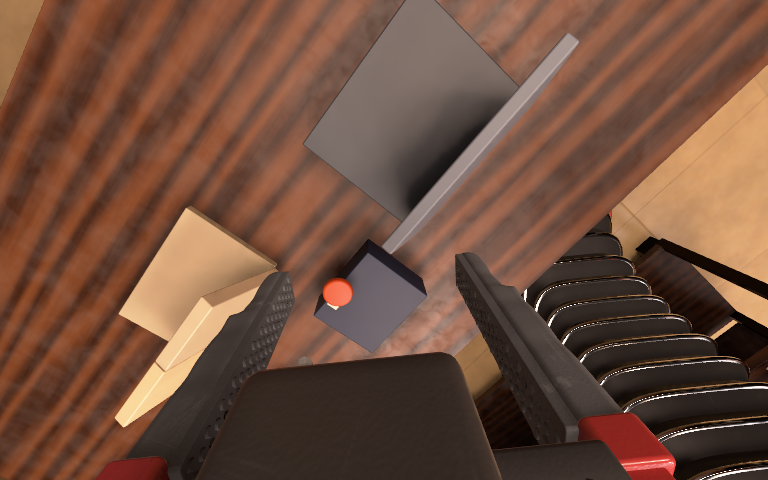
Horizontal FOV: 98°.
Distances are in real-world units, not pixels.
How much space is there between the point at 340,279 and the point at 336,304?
0.039 metres

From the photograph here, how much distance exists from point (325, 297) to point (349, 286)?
3.9 centimetres

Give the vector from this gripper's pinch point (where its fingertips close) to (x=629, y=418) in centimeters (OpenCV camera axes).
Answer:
(5.6, 1.8, -9.8)

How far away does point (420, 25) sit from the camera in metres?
0.379

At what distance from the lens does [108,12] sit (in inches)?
17.02

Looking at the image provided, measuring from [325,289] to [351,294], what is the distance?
0.125ft

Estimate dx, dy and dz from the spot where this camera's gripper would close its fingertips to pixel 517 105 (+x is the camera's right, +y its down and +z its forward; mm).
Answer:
(106, -120, 86)

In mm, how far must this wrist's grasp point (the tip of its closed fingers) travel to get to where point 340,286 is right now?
325

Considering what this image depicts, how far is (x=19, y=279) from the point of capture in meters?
0.560

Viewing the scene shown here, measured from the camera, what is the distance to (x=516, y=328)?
103mm

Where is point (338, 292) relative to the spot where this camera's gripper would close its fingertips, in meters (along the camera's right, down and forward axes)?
(-0.061, 0.057, 0.319)

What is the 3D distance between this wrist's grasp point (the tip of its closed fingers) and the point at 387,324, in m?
0.393

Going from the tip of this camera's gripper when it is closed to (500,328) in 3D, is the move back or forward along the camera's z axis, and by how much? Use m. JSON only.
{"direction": "back", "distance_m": 0.061}

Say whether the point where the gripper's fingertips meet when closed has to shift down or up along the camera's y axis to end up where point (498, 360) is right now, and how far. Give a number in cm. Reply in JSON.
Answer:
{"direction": "down", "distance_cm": 2.1}

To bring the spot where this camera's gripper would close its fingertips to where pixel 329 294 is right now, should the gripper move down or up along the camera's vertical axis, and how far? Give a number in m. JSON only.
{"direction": "down", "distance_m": 0.060}

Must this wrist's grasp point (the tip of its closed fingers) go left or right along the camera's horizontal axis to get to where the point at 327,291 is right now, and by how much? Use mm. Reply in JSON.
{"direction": "left", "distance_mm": 77}

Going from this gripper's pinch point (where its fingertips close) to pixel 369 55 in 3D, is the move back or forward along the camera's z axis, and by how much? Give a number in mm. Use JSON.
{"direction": "forward", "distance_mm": 220}

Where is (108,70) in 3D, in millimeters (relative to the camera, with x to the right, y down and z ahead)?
(-373, -229, 455)

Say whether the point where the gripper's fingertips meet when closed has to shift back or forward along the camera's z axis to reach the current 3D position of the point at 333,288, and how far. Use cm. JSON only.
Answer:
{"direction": "forward", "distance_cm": 31.7}

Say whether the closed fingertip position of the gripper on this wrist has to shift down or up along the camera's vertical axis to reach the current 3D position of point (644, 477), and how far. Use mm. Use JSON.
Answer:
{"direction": "down", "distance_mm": 24}
